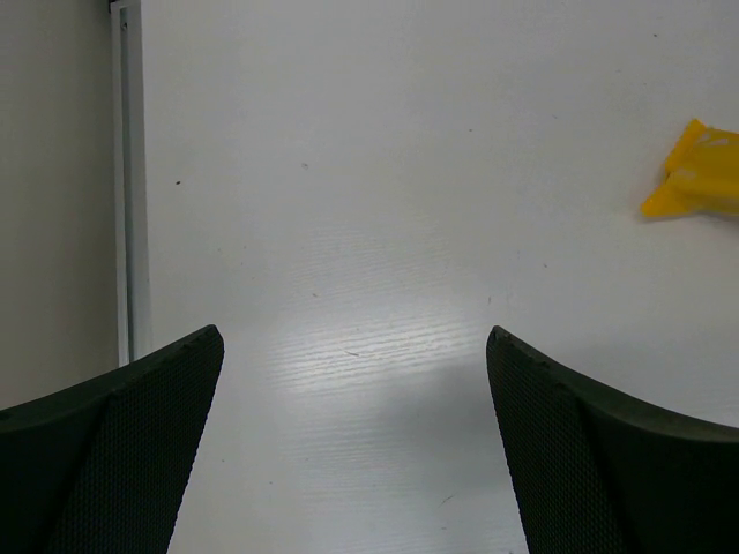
[request] i need the depth for point x=271, y=435
[reply] Estimated at 35.8 cm.
[request] Estimate the distance between the camera and point x=111, y=112.
[reply] 47.7 cm.
[request] dist point x=271, y=435 to point x=662, y=31?
[reply] Close to 46.0 cm.
[request] Is point x=572, y=364 farther from the camera than point x=106, y=477? Write 1 for yes and 0 for no.
[reply] 1
[request] Compute the depth of point x=378, y=239 in camera coordinates.
[reply] Depth: 37.5 cm.
[request] What's the distance between point x=106, y=477 and point x=572, y=364?
[reply] I get 32.0 cm.
[request] Find the depth of point x=15, y=257.
[reply] Maybe 35.4 cm.
